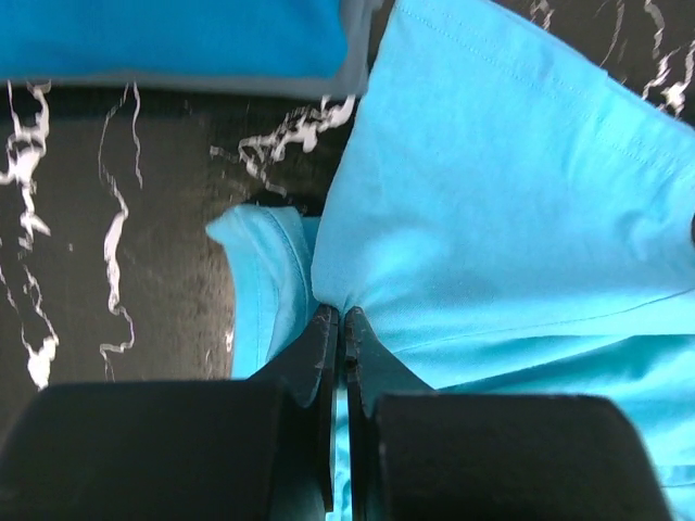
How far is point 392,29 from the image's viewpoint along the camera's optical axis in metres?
0.18

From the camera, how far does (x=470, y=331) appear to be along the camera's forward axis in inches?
7.21

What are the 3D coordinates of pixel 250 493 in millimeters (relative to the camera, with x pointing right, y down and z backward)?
(-7, 16, -29)

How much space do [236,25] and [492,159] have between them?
125mm

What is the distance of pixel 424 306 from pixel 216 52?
0.386 feet

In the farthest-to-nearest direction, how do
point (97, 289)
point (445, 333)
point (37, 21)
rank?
point (97, 289), point (445, 333), point (37, 21)

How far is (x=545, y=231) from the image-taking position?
0.644 feet

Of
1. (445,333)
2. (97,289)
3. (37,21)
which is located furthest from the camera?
(97,289)

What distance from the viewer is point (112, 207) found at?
0.636 feet

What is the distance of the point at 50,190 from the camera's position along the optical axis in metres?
0.19

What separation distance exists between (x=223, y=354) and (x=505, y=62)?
0.19 m

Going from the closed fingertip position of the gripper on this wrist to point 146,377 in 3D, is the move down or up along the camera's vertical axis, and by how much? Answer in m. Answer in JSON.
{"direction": "down", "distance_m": 0.037}

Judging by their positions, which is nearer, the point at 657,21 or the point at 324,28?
the point at 324,28

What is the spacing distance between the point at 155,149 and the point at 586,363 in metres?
0.23

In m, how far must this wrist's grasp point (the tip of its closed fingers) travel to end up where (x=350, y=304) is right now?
0.006

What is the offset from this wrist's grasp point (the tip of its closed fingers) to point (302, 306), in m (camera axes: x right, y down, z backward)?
(-0.016, -0.003, -0.017)

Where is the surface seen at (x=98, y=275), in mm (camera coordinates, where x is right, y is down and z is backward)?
(-120, 5, -200)

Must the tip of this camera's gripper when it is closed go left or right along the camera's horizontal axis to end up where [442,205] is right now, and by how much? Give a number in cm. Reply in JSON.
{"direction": "right", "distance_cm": 4.4}

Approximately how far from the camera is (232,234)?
19.3cm

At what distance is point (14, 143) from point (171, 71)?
10.8cm

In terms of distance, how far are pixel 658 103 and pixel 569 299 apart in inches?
3.96

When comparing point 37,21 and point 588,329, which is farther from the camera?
point 588,329

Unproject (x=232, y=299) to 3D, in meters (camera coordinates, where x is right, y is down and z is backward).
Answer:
(-0.056, 0.017, -0.205)

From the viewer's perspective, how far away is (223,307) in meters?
0.21

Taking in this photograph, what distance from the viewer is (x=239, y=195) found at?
0.20 meters

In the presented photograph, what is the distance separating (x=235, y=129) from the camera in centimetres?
18.9

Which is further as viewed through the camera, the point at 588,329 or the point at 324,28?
the point at 588,329
